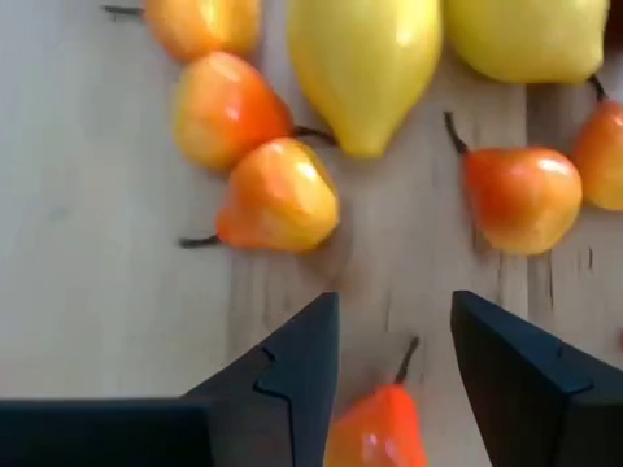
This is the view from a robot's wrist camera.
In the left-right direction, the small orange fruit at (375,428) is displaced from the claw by 0.7 centimeters to the left.
